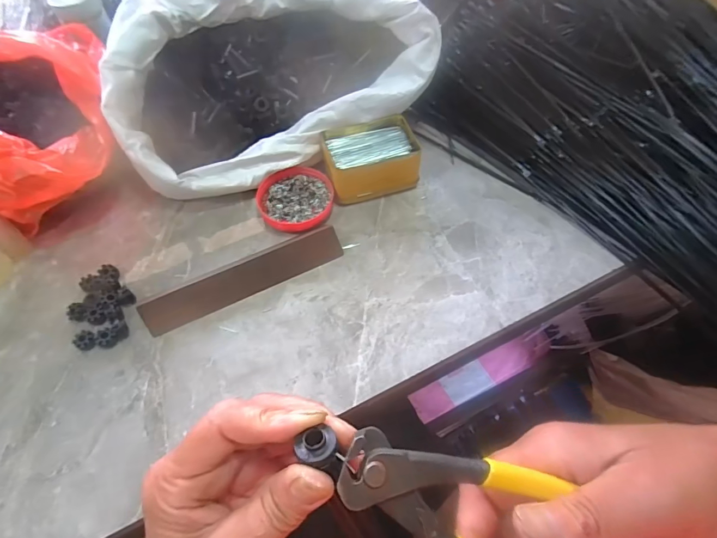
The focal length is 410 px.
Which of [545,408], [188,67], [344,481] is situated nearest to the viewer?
[344,481]

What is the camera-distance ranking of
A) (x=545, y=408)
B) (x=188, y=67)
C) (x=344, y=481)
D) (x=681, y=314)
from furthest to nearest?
(x=545, y=408), (x=681, y=314), (x=188, y=67), (x=344, y=481)

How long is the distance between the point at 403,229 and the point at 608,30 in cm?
38.5

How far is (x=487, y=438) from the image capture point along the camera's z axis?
1.09 meters

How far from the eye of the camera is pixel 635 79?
0.51m

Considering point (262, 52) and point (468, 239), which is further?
point (262, 52)

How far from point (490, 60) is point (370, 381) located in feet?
1.55

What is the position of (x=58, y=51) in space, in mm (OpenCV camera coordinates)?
(-364, -264, 498)

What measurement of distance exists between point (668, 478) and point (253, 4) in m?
0.59

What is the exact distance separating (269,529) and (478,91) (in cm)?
56.4

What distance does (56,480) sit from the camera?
13.78 inches

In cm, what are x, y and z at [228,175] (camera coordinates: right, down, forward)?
(-15.7, -11.3, 49.5)

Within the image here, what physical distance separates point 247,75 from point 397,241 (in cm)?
29.0

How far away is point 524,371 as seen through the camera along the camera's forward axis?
1.12m

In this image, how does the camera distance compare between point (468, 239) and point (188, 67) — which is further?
point (188, 67)

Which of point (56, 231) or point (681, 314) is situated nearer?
point (56, 231)

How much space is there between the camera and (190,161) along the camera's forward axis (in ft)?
1.70

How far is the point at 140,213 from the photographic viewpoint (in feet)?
1.71

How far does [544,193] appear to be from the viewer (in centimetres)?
50.8

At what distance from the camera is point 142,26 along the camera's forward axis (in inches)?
18.70

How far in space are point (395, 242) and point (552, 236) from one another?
0.18 meters

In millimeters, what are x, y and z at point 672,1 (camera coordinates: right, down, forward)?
(425, -362, 556)

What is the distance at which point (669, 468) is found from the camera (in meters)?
0.17
